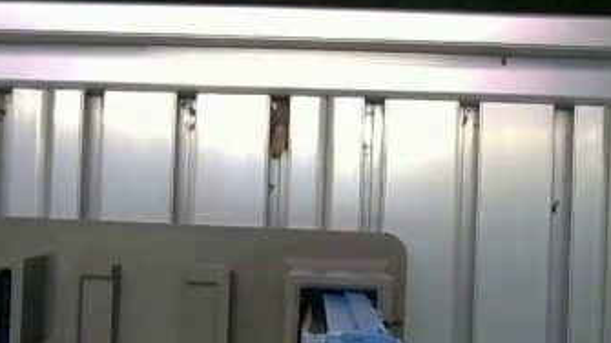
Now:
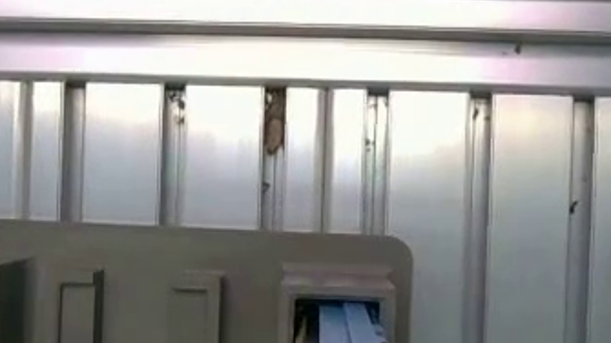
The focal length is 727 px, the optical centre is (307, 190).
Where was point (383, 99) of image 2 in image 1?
[380, 107]
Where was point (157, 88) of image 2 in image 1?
[170, 96]
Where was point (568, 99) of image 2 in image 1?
[550, 107]
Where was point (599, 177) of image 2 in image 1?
[578, 179]
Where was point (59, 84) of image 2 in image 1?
[79, 92]
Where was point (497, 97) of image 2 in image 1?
[484, 106]
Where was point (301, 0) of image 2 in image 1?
[305, 16]
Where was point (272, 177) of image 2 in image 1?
[277, 179]
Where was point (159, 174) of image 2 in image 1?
[172, 176]
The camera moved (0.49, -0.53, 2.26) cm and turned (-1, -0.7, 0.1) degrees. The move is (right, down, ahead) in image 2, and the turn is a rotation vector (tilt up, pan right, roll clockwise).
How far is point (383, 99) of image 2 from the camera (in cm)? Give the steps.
Same point in image 1: (380, 107)
Lens distortion: small
Corrected for the turn = (380, 107) rotated by (1, 0.7, -0.1) degrees = (389, 94)
Disparity in x = 389 - 383 = 6 px, too small to triangulate
Depth by eye ≈ 28.6 cm
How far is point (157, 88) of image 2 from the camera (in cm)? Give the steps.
Same point in image 1: (170, 96)
Lens distortion: small
Corrected for the turn = (170, 96) rotated by (1, 0.7, -0.1) degrees = (179, 84)
Disparity in x = 179 - 157 = 22 px
Pixels from centre = 179 - 307 = -128 px
Depth = (focal length · move right - pixels from centre · move ahead) / disparity = (727 · 0.49 - (-128) · 2.26) / 22 = (356.23 - (-289.28)) / 22 = 645.51 / 22 = 29.3 cm
